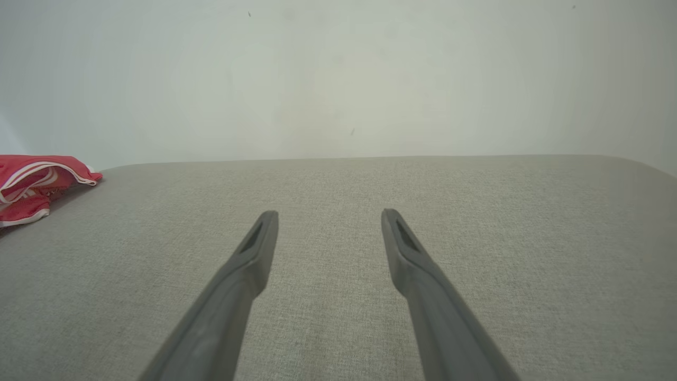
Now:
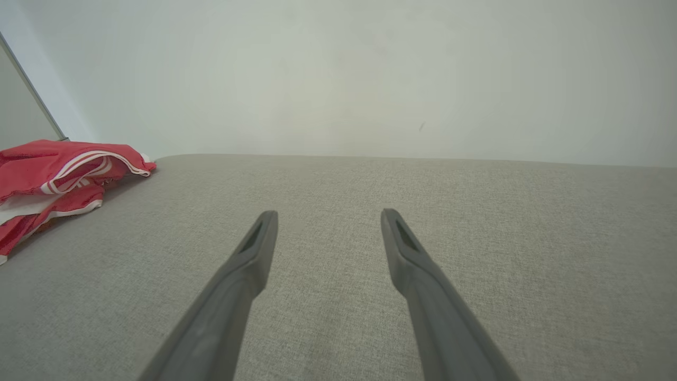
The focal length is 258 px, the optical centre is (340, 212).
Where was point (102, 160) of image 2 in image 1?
[48, 170]
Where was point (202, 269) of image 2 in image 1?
[154, 253]
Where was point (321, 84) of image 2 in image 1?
[262, 96]
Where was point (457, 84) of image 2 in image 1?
[377, 96]
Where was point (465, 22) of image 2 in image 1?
[378, 45]
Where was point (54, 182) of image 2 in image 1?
[1, 192]
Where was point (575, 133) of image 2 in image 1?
[472, 133]
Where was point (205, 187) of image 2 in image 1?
[153, 190]
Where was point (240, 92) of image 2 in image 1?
[185, 104]
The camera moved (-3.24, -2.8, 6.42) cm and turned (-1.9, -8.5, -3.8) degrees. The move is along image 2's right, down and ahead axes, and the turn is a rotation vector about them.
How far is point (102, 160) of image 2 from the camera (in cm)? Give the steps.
In image 1: (48, 170)
Lens distortion: too large to triangulate
Estimated depth ~ 37.1 cm
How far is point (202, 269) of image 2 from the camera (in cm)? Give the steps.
In image 1: (154, 253)
Lens distortion: small
Corrected for the turn = (154, 253) rotated by (1.9, 8.5, 3.8) degrees = (206, 231)
Parallax in y = 231 - 269 = -38 px
Pixels from centre = 231 - 212 = 19 px
Depth = (focal length * move down - pixels from centre * move ahead) / parallax = (258 * (-2.8) - 19 * 6.42) / (-38) = (-722.4 - 121.98) / (-38) = -844.38 / (-38) = 22.2 cm
